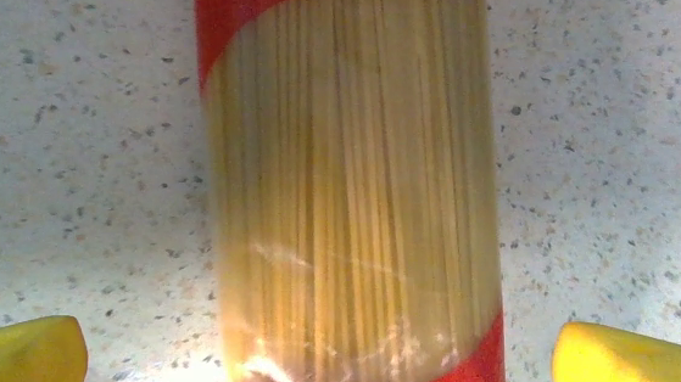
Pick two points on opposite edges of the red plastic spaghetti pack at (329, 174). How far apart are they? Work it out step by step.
True span ≈ 8.0 cm
Edge pixels: (213, 181), (492, 166)
Apparent span = √((492 − 213)² + (181 − 166)²) = 279 px
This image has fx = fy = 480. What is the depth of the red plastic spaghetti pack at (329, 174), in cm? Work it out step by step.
Distance = focal length × true span / apparent span = 480 × 8.0 / 279 = 13.8 cm
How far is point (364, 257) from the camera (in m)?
0.126
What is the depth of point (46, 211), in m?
0.139
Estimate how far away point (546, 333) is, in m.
0.167
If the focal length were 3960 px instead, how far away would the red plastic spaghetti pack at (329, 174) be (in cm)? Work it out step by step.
Distance = focal length × true span / apparent span = 3960 × 8.0 / 279 = 113.5 cm
